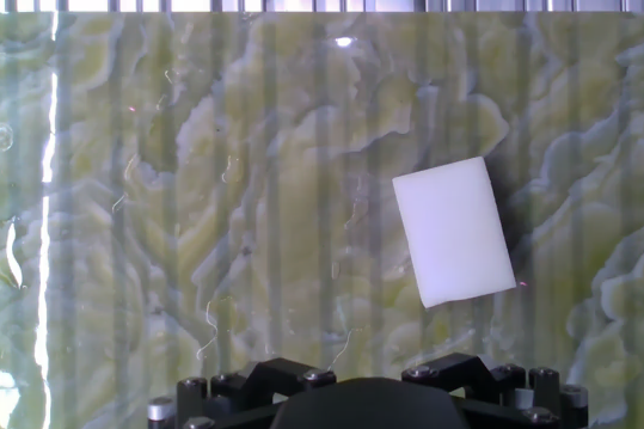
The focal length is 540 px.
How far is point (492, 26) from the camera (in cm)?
41.2
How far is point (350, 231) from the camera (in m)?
0.411
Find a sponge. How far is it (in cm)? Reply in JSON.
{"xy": [445, 197], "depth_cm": 38.3}
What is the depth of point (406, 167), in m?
0.411
